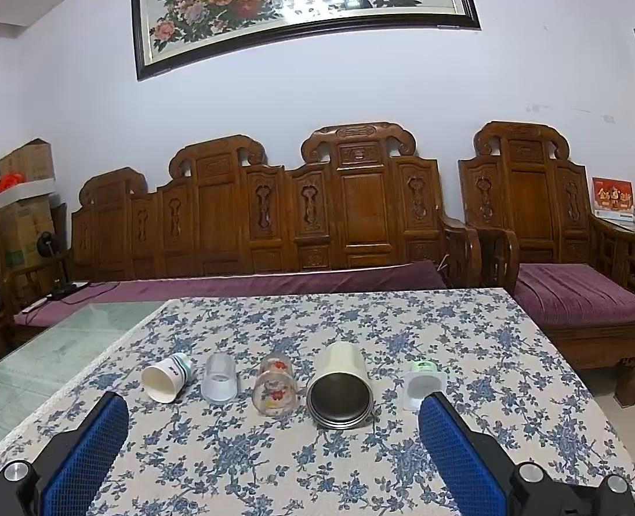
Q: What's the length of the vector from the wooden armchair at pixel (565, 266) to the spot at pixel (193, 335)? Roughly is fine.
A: Looks like 59 inches.
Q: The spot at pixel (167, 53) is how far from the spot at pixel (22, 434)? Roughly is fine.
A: 75 inches
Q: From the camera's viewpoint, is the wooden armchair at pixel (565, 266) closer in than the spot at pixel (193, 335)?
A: No.
